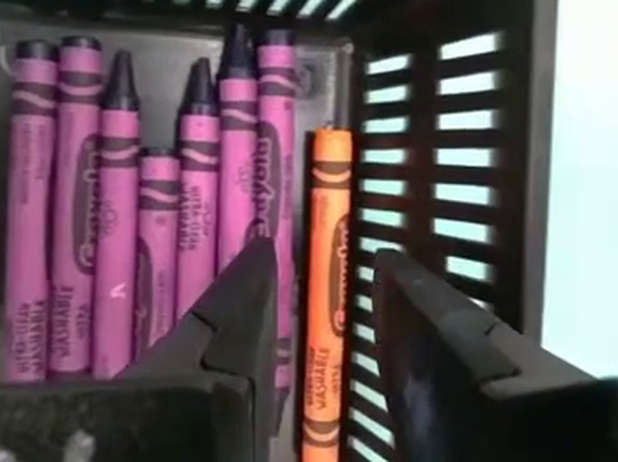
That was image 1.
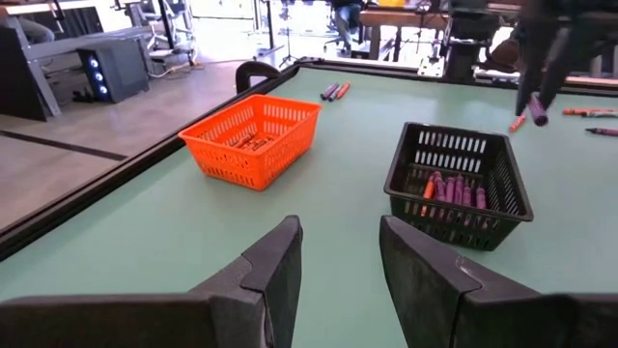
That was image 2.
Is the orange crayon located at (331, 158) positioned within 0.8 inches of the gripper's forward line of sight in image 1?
yes
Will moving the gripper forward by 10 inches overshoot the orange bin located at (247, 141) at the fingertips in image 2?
no
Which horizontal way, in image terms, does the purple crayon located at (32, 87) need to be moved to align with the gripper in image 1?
right
